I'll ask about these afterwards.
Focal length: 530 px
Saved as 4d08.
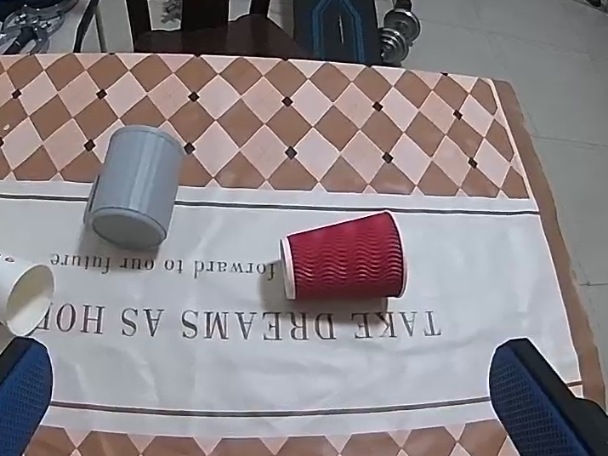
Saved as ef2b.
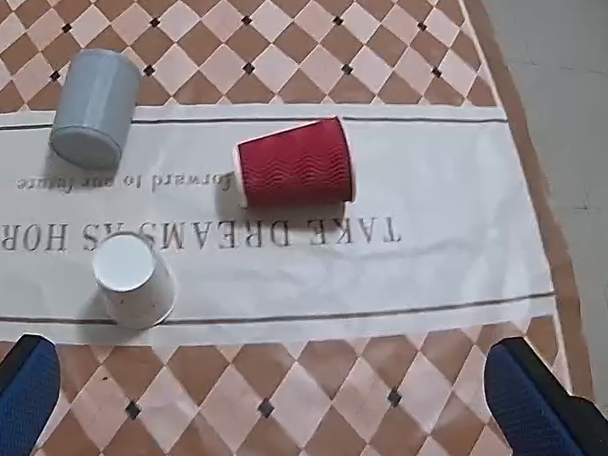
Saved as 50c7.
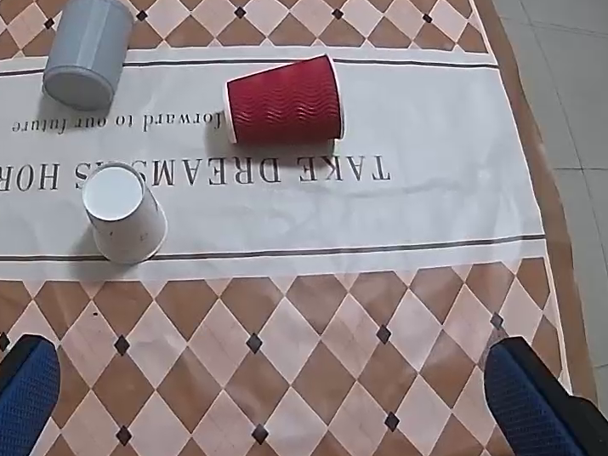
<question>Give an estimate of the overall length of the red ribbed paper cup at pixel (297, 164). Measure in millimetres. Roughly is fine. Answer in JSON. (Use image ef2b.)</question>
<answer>{"estimate_mm": 107}</answer>
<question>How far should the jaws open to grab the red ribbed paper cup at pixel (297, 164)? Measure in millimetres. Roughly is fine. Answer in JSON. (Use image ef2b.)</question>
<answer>{"estimate_mm": 71}</answer>
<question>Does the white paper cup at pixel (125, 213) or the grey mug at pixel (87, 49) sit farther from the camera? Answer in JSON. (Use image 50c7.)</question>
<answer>{"estimate": "grey mug"}</answer>
